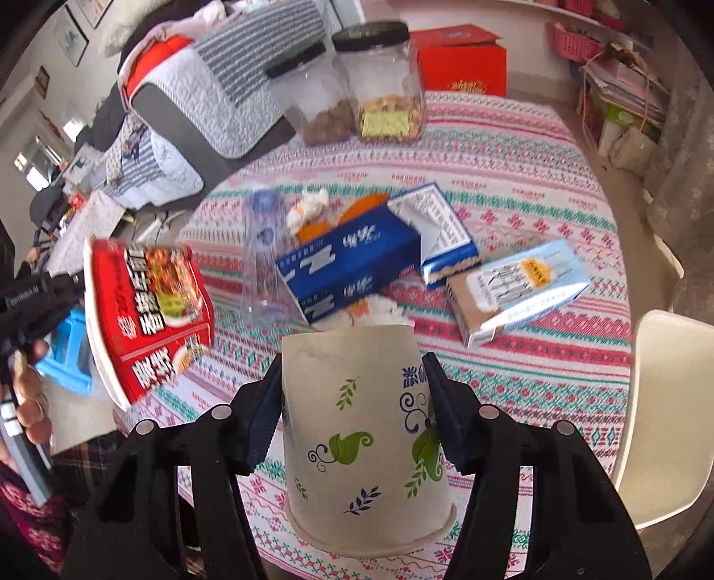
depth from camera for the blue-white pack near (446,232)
24.5 centimetres
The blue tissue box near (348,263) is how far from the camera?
20.4 centimetres
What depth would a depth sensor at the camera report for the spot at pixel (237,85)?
45.1 centimetres
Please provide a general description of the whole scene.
The photo shows an indoor room with a table covered by a patterned cloth, on which several packages, a clear bottle and two lidded jars are placed. In the foreground, a black gripper holds a pale paper cup decorated with green leaves. At the left, a hand is operating another black device near a red food container.
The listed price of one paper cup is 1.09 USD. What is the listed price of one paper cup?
1.09 USD.
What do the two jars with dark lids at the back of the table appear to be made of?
They appear to be made of clear glass or transparent plastic.
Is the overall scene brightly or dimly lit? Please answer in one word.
Brightly.
